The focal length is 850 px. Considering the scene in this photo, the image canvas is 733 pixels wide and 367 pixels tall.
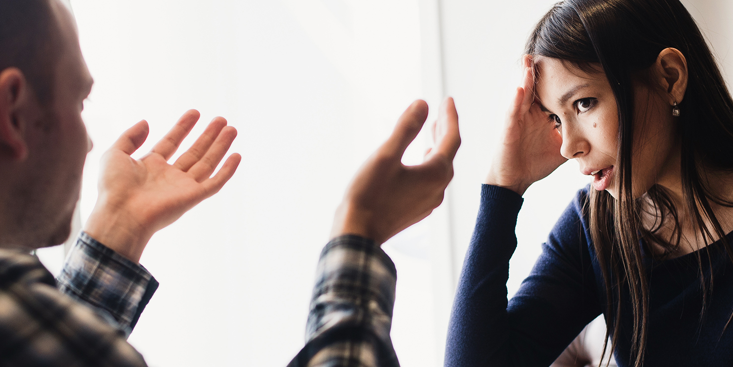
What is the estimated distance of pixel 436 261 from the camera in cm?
283

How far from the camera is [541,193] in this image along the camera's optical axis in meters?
2.59

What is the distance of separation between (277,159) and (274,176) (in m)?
0.06

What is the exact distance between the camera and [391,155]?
73 centimetres

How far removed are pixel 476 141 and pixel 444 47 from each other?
0.33 meters

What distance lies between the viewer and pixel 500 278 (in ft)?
4.66

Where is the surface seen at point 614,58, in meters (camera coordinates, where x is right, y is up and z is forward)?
(0.38, 0.19, 1.32)

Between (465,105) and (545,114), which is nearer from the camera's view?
(545,114)

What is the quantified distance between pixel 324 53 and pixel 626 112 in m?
1.88

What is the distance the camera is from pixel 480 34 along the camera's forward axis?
271 cm

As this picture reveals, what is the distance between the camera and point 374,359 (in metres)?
0.63

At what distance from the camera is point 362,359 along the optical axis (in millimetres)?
624

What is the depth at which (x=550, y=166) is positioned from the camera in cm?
152

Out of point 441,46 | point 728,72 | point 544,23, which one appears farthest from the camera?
point 441,46

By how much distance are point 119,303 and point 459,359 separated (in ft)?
2.20

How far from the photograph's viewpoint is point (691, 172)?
1.38 meters

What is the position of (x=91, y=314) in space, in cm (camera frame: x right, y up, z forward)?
(-17, -8, 53)

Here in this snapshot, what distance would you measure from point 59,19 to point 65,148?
0.10m

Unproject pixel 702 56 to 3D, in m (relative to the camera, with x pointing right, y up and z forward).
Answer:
(0.54, 0.20, 1.38)

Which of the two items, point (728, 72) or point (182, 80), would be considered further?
point (182, 80)

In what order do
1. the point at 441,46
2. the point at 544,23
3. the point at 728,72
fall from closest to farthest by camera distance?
the point at 544,23 → the point at 728,72 → the point at 441,46

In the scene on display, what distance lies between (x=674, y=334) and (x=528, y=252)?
4.17ft
